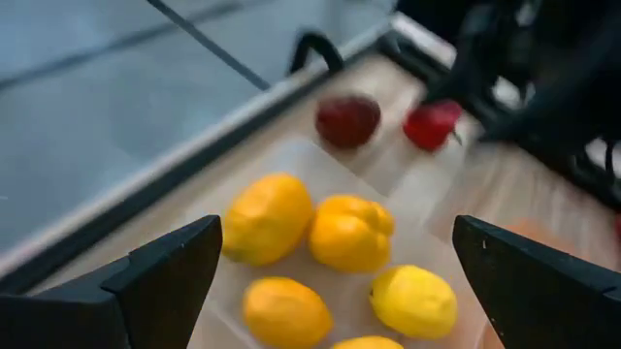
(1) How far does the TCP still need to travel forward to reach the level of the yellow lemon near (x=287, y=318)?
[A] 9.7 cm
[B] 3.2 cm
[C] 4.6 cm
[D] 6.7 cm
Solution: A
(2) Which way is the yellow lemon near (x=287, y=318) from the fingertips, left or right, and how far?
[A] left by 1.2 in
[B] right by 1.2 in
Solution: A
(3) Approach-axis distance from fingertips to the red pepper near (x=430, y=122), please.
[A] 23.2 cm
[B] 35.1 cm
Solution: B
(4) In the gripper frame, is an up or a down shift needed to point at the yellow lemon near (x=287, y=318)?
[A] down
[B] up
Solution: A
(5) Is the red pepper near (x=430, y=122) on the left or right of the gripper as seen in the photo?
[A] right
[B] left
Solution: A
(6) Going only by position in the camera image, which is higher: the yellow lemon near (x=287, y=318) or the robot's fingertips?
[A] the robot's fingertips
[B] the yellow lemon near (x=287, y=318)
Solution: A
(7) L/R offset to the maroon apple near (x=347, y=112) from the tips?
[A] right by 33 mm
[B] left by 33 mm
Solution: A
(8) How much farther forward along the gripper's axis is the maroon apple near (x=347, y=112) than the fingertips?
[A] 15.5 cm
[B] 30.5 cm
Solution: B
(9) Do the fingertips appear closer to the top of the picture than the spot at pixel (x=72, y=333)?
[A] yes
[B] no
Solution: A
